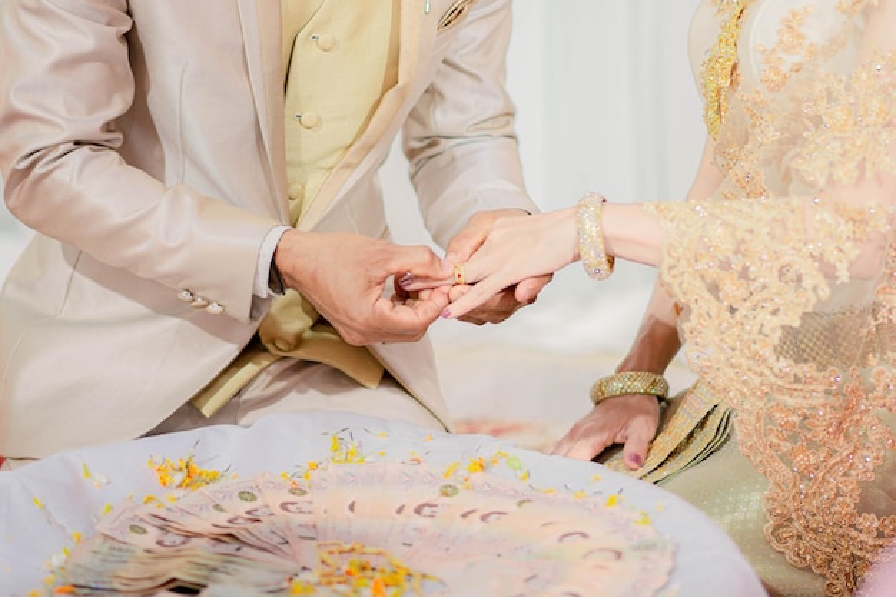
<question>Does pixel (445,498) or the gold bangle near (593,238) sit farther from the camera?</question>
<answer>gold bangle near (593,238)</answer>
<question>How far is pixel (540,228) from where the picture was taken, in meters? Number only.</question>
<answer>1.55</answer>
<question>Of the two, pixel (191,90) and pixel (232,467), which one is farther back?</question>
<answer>pixel (191,90)</answer>
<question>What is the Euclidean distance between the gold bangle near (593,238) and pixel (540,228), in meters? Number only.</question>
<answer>0.07</answer>
